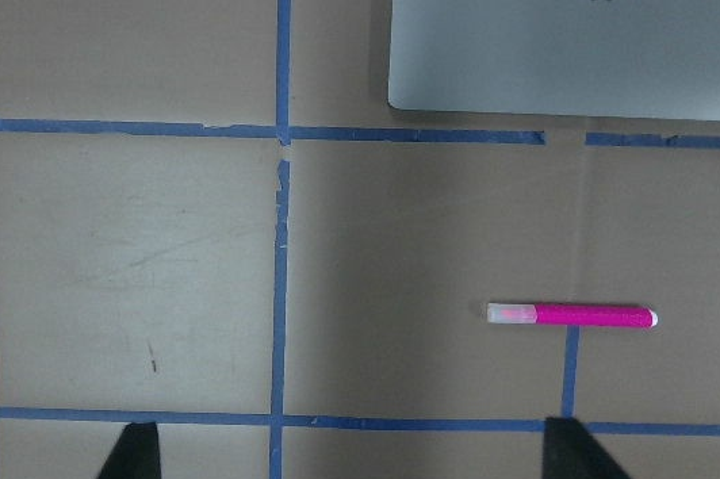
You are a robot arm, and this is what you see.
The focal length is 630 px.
Operator: In image terms, is the pen at (569, 317) left of the end effector? Format: JSON
Robot: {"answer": false}
Operator: What's the depth to the pen at (569, 317)? Measure in m. A rough figure will do. Format: JSON
Robot: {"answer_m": 0.50}
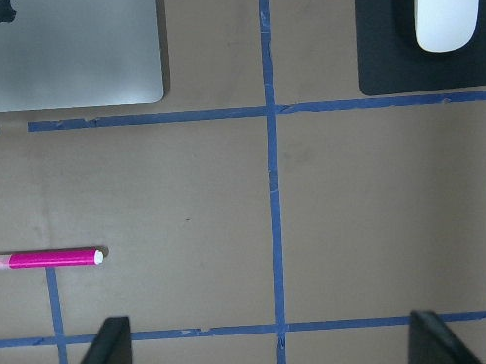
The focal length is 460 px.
Operator: In image terms, is the pen at (39, 259) left of the end effector? Format: JSON
Robot: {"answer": true}
Operator: What's the depth to the pen at (39, 259)? Measure in m. A rough figure will do. Format: JSON
Robot: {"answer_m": 0.49}
